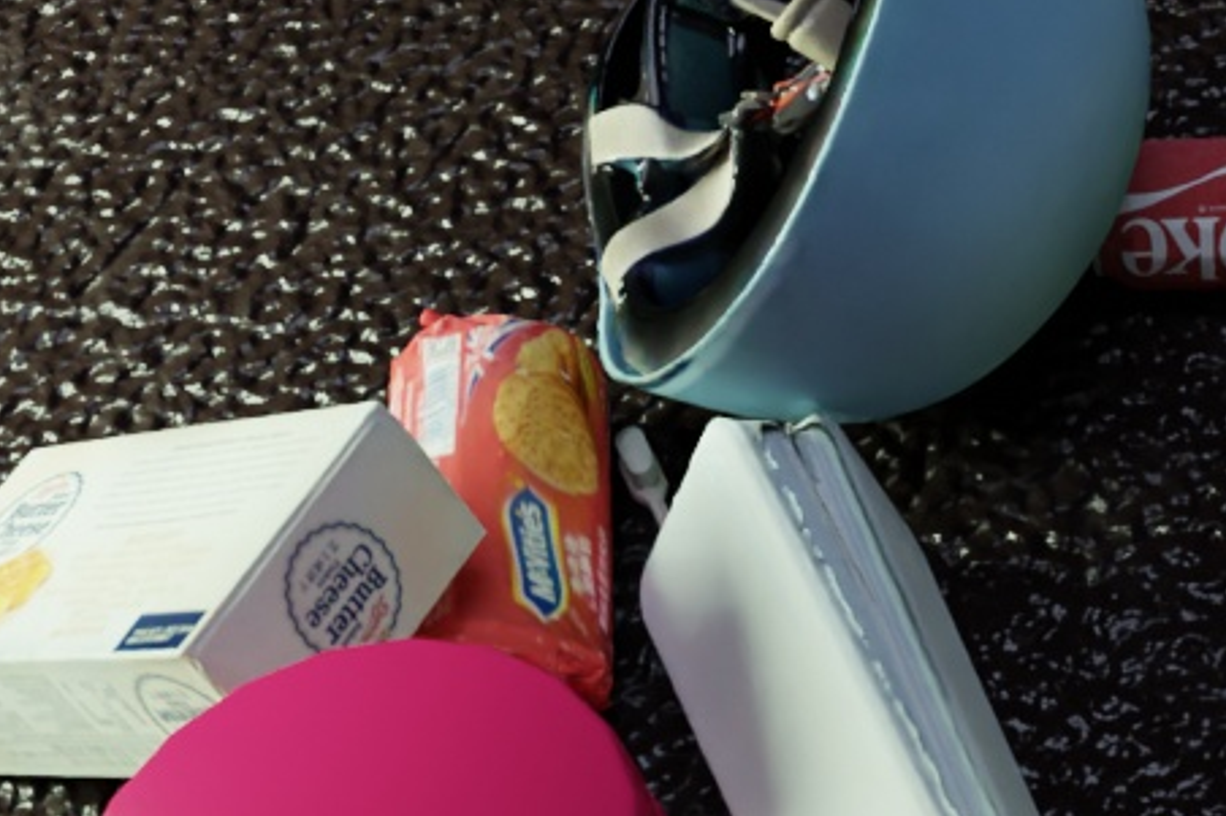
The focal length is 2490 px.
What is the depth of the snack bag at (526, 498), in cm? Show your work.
Edge pixels: (431, 312), (599, 705)
True size ≈ 14.4 cm
Size in the image = √((599 − 431)² + (705 − 312)²) = 427 px
Distance from the camera = focal length × true size ÷ size in the image = 2490 × 14.4 ÷ 427 = 84.0 cm
